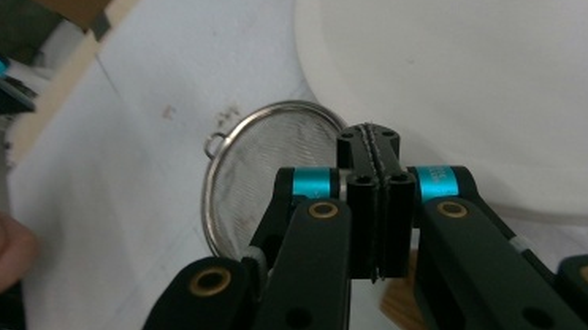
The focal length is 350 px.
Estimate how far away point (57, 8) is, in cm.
141.0
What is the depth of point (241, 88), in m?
0.18
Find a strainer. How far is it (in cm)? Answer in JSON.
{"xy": [284, 137], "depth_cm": 13.5}
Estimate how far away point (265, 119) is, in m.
0.14
